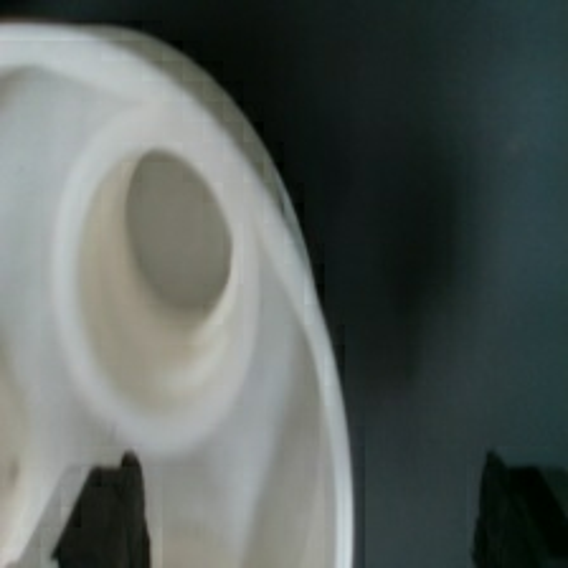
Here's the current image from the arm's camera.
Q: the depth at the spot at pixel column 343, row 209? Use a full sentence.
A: The camera sees the spot at pixel column 343, row 209 at a depth of 9.7 centimetres.
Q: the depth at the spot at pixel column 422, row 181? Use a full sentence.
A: The camera sees the spot at pixel column 422, row 181 at a depth of 9.7 centimetres.
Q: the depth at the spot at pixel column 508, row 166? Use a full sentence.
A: The camera sees the spot at pixel column 508, row 166 at a depth of 9.8 centimetres.
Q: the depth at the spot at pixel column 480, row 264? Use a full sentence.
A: The camera sees the spot at pixel column 480, row 264 at a depth of 10.3 centimetres.
